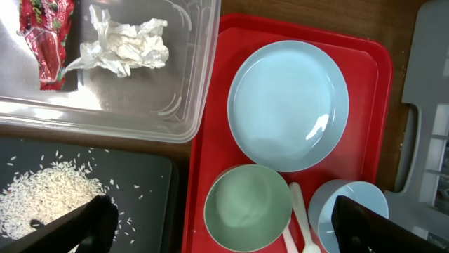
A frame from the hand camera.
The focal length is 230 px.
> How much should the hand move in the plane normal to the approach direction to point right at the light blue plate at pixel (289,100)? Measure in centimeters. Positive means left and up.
(-9.6, -4.2)
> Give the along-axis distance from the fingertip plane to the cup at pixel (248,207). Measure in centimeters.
18.4
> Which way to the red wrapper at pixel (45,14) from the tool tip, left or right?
left
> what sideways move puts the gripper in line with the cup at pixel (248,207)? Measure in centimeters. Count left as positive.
-3.6
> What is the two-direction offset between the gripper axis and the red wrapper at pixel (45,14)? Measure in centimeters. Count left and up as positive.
(20.7, 7.4)
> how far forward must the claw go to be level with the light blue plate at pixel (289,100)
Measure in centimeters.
25.1
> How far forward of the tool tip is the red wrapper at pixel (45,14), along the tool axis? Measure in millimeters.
221
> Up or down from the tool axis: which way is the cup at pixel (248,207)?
down
